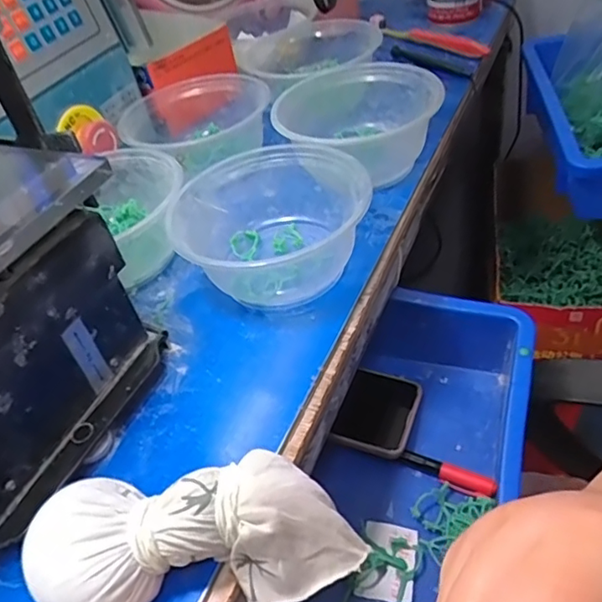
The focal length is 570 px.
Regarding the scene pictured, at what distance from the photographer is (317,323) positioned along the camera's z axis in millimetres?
372

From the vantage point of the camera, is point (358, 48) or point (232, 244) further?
point (358, 48)

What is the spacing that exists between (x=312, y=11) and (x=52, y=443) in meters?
0.564

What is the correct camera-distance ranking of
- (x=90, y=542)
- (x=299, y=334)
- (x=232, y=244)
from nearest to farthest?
(x=90, y=542), (x=299, y=334), (x=232, y=244)

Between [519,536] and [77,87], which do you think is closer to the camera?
[519,536]

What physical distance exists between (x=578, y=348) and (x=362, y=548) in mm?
460

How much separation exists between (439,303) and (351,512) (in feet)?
0.568

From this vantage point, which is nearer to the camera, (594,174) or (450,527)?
(450,527)

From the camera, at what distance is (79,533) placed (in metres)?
0.244

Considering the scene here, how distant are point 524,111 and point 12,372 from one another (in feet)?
2.221

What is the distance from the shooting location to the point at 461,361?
0.487m

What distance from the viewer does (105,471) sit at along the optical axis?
0.318m

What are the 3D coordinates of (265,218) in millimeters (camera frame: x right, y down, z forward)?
(-28, -65, 447)

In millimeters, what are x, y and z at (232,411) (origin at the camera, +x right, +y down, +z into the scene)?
(-40, 64, 332)

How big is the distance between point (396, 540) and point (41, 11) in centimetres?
47.4

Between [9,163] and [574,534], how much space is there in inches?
10.56

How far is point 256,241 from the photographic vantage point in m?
0.426

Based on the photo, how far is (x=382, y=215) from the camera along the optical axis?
440mm

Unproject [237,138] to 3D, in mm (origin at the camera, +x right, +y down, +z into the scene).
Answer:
(-58, -150, 527)

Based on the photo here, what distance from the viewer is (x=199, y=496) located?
251 mm

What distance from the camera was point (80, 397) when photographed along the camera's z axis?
0.326 meters

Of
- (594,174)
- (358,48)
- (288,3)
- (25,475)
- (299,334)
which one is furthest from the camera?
(288,3)

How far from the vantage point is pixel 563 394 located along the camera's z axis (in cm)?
47.6
